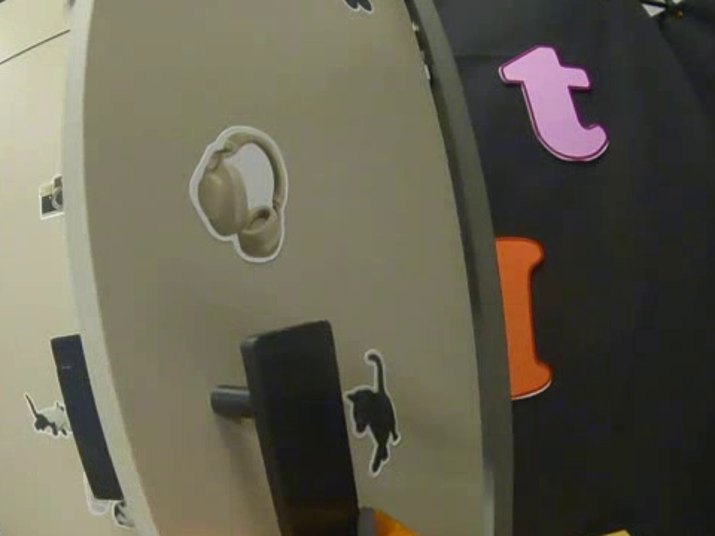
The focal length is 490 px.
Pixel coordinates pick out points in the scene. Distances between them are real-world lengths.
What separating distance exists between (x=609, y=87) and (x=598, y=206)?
0.405 feet

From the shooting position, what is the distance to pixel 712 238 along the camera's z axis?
1.022 ft

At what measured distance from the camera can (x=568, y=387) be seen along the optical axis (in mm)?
310

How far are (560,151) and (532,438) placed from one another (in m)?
0.24

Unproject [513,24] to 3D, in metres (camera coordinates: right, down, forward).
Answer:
(0.128, -0.235, 0.333)

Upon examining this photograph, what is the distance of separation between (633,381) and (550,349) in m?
0.08

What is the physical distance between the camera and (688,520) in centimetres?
28.9

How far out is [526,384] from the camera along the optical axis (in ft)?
1.02

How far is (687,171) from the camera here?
318mm

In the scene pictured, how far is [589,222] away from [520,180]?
6.1 cm

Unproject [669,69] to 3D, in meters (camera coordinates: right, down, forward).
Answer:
(0.279, -0.221, 0.329)

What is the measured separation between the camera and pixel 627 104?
325 millimetres

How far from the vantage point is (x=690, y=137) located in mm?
321

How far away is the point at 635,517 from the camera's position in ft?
0.97

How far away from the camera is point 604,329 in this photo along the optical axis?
12.29 inches

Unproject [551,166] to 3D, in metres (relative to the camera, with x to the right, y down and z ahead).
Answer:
(0.140, -0.089, 0.321)

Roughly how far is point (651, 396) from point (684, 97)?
0.29 meters

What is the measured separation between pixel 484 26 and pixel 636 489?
1.435 feet
